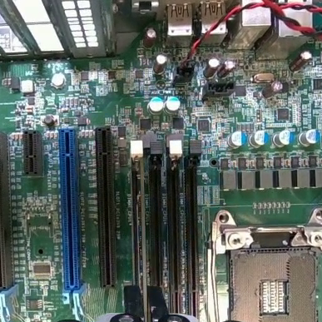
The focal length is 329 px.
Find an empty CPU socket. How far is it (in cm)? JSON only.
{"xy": [272, 291], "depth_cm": 18.9}
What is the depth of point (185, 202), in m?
0.19
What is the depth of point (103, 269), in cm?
18.8
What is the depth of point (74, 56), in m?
0.19
